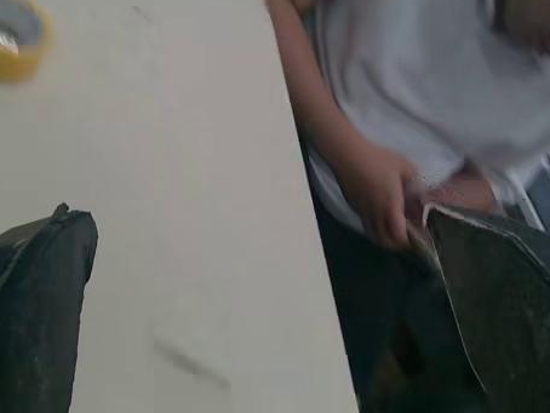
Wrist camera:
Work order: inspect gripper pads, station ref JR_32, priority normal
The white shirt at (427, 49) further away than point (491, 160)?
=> Nope.
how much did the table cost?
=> Can't tell the price from a photo.
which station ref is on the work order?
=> JR_32
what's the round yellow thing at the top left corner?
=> looks like a roll of tape
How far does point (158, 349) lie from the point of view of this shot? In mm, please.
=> About 199mm.
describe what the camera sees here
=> A pale tabletop between two dark gripper fingers, with a yellow ring-shaped item at the top left and a person in a light top beside the table.
